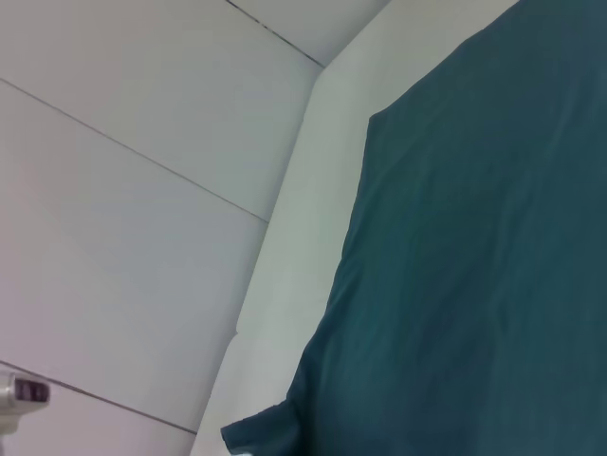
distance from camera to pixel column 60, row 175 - 0.89 meters
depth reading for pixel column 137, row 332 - 0.87 meters
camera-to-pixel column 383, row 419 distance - 0.48 meters
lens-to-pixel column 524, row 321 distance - 0.40 meters
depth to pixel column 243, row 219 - 1.02 meters
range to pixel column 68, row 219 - 0.87 meters
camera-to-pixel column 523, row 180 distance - 0.48 meters
